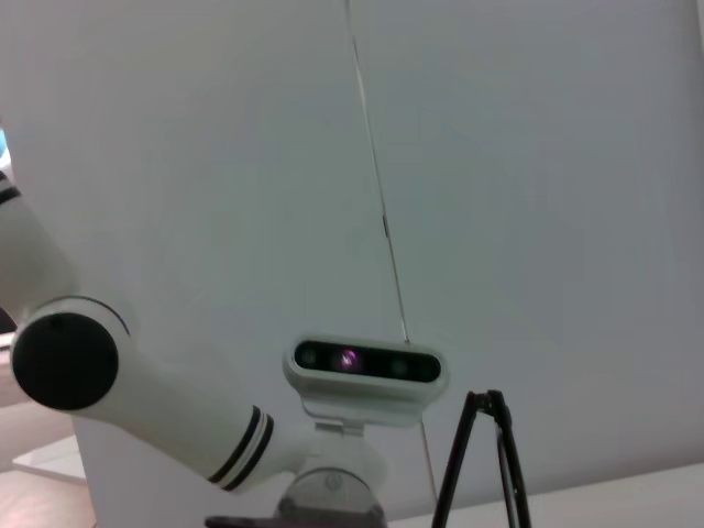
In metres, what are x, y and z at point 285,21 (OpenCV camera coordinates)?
(-0.076, -0.252, 0.692)

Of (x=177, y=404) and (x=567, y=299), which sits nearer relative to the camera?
(x=177, y=404)

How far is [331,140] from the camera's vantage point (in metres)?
0.704

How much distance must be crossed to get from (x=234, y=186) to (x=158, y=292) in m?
0.140

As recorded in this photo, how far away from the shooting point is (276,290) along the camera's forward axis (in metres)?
0.720

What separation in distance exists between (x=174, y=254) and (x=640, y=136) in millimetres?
509

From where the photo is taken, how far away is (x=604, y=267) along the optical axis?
72.3 cm

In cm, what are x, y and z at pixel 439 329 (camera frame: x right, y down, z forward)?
(8.7, 7.0, 72.8)

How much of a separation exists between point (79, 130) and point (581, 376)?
59.6 centimetres

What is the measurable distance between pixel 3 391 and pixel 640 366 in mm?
2965

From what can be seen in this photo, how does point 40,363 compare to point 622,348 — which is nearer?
point 40,363

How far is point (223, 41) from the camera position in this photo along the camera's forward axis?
692 millimetres

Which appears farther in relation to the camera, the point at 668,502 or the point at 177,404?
the point at 668,502

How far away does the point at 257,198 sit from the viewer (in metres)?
0.709

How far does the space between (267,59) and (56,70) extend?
21.7 centimetres

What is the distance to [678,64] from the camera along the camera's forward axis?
0.699 m

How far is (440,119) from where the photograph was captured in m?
0.703

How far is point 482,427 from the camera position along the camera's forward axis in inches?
29.51

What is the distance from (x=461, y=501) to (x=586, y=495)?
135mm

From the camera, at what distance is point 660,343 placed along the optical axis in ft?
2.400

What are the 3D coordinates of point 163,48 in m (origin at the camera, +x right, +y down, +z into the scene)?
(-0.202, -0.223, 0.692)
